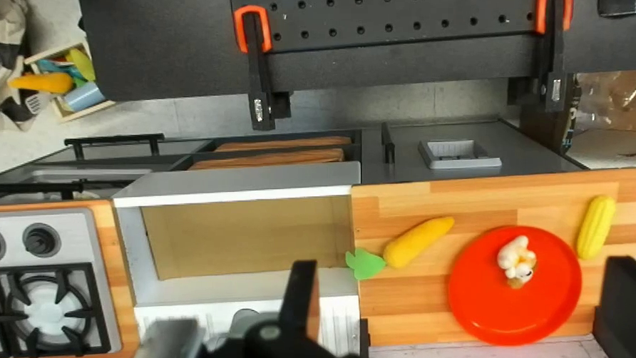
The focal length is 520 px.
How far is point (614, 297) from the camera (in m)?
0.158
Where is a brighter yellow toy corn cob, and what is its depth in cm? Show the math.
Pixel: (595, 226)
Edges: (584, 260), (606, 195)
Apparent size = sqrt((606 - 584)^2 + (260 - 195)^2) = 69 px
Physical size ≈ 9.0 cm
Depth = focal length * physical size / apparent size = 520 * 9.0 / 69 = 67.8 cm
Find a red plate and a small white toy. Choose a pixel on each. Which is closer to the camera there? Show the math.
Red plate: at (488, 312), depth ≈ 75.5 cm
Small white toy: at (515, 259), depth ≈ 68.0 cm
Compare the depths: 68.0 < 75.5
Closer to the camera: small white toy
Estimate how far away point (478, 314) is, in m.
0.755
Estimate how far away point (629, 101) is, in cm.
116.7
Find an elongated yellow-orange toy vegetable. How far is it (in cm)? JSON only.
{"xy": [418, 240], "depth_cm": 70.6}
